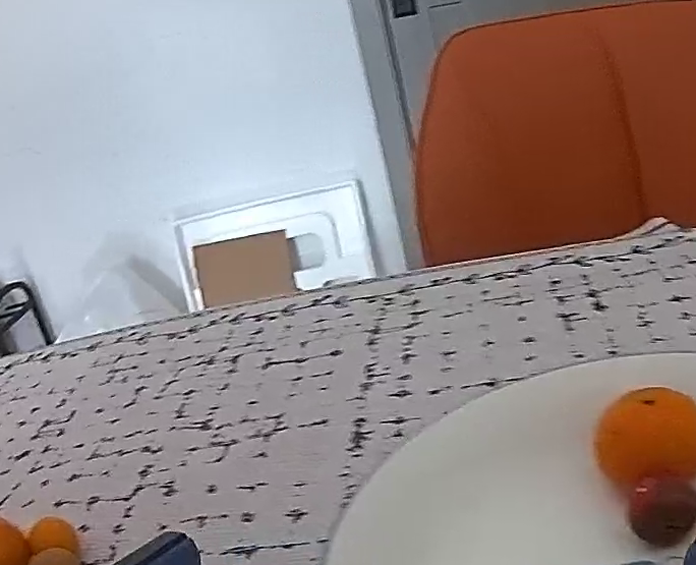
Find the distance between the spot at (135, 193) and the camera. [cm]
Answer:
185 cm
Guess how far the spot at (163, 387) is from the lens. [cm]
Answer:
46 cm
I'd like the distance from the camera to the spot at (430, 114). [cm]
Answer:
72 cm
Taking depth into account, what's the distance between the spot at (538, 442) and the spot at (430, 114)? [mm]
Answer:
495 mm
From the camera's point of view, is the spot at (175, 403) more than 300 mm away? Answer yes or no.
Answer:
Yes
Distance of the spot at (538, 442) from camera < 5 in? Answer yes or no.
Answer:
No
